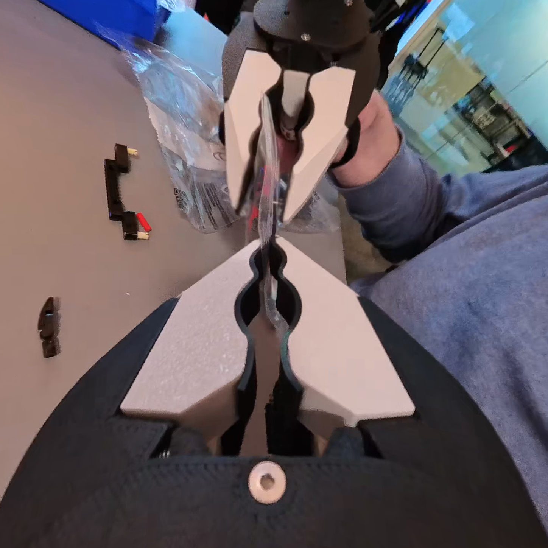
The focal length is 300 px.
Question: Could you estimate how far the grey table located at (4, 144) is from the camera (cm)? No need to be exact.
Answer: Around 20 centimeters.

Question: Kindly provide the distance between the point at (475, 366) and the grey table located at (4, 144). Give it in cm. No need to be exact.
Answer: It comes to 35 centimeters.

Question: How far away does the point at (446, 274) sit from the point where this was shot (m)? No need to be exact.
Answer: Roughly 0.27 meters from the viewpoint.

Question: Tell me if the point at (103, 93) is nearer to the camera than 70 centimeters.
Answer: yes

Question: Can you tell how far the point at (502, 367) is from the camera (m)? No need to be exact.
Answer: Estimated at 0.20 meters.

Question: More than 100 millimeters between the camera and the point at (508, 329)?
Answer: yes

